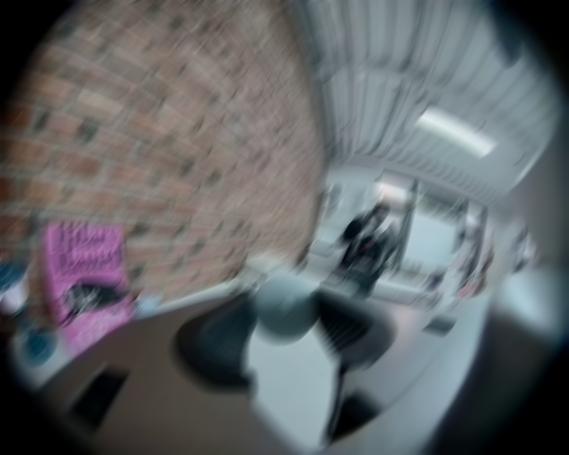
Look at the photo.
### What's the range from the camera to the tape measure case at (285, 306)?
3.3 inches.

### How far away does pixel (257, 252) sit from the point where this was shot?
32.1 inches.

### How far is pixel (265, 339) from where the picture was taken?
11.7 inches.

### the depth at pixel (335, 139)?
75.6 inches.

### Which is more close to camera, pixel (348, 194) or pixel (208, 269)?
Pixel (208, 269).

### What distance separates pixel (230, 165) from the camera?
17.8 inches.

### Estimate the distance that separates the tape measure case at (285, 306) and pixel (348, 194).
107.6 inches.

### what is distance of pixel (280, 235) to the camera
44.1 inches.

